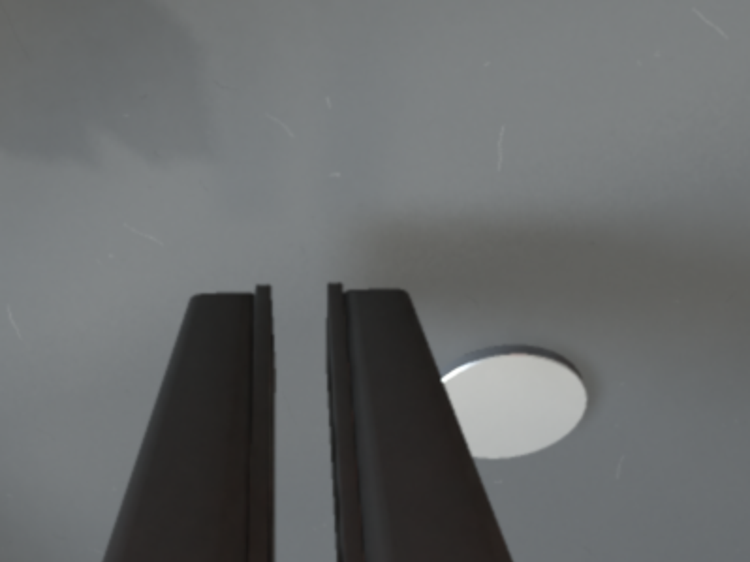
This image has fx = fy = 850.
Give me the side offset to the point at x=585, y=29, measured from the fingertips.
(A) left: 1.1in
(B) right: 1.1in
B

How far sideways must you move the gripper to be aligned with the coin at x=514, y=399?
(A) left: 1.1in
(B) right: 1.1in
B

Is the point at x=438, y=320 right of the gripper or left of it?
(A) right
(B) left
A

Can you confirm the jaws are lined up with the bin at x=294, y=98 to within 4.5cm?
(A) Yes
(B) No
A

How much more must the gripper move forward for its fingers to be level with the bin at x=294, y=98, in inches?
0.5in

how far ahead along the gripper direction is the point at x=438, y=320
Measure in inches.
0.5in

